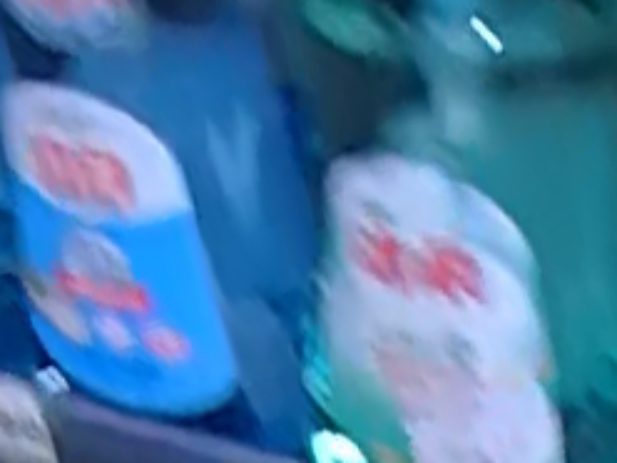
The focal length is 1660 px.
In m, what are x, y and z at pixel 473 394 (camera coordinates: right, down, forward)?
(0.048, 0.047, 0.480)

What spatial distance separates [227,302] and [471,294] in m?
0.102

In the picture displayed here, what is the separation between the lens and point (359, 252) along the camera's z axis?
1.541 ft

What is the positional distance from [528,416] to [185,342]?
0.388ft

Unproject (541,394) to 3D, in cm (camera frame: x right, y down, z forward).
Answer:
(7.0, 4.9, 49.5)

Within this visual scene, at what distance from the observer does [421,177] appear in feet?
1.508

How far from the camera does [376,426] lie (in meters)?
0.529

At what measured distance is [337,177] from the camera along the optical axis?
46.7 centimetres

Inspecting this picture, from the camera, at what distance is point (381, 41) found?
1.548ft

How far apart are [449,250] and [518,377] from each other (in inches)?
1.69

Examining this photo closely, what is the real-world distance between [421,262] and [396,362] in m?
0.047

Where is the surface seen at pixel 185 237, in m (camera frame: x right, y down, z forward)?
(-0.038, 0.002, 0.516)

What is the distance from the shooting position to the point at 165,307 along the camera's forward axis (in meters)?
0.536

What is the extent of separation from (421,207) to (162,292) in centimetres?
10.3

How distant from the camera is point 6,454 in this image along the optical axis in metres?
0.590

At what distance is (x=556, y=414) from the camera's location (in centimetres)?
50.1

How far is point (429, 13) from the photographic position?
0.457 meters
